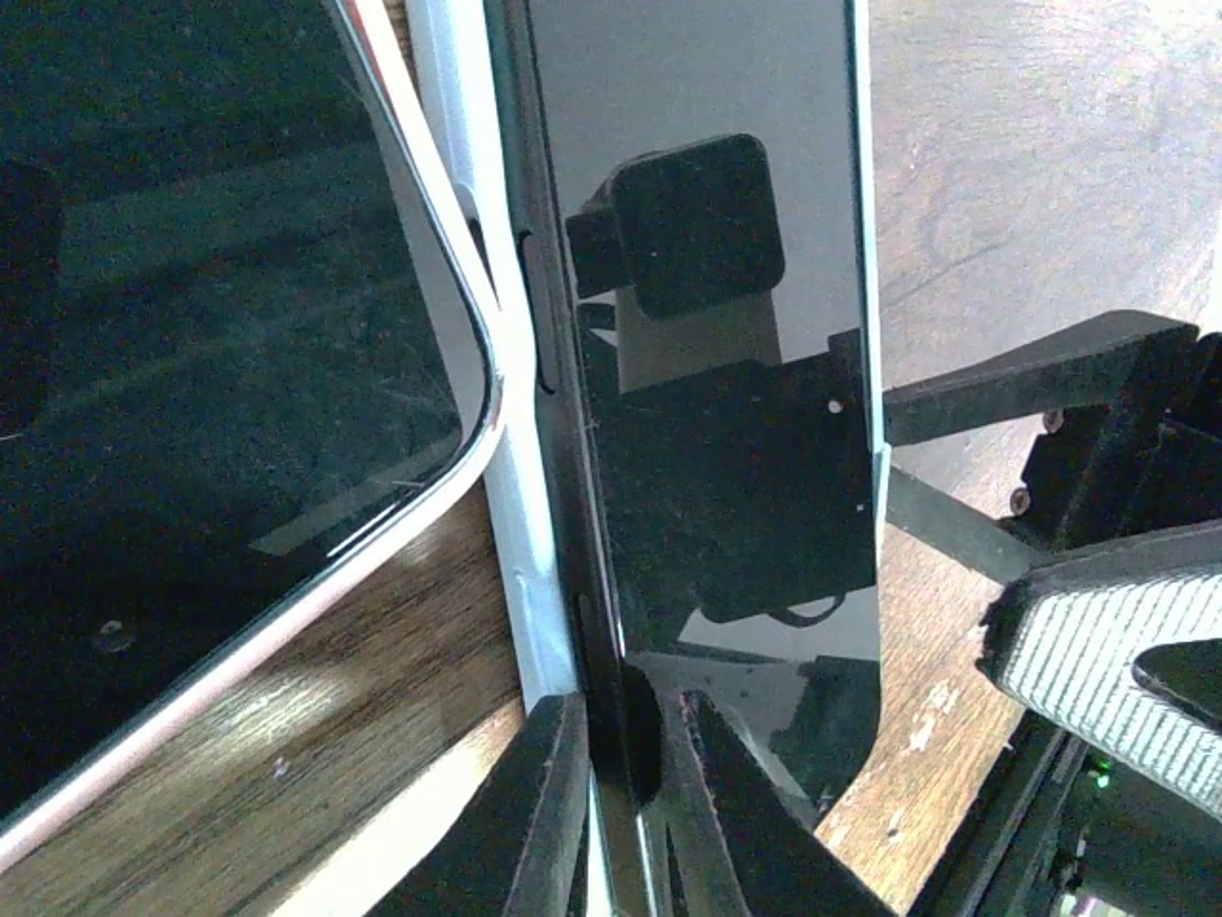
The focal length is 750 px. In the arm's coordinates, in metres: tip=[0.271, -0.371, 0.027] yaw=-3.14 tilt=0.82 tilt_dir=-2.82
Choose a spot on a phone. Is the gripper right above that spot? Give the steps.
Phone: pixel (264, 371)
Spot straight below the gripper: (623, 737)
Offset right in the picture ≈ -0.035 m
Offset up in the picture ≈ 0.048 m
Picture right, in the arm's axes = (cos(yaw), sin(yaw)) = (cos(-3.14), sin(-3.14)) = (-1.000, -0.002)
Picture up, in the arm's axes = (-sin(yaw), cos(yaw)) = (0.002, -1.000)
Move = offset right × picture right + offset up × picture up = -0.035 × (-1.000, -0.002) + 0.048 × (0.002, -1.000) = (0.035, -0.048) m
Target = tip + move = (0.271, -0.371) + (0.035, -0.048) = (0.306, -0.419) m
Length of the move = √(0.035² + (-0.048)²) = 0.059 m
Lined up (within 0.02 m)? 0.059 ≥ 0.02, so no
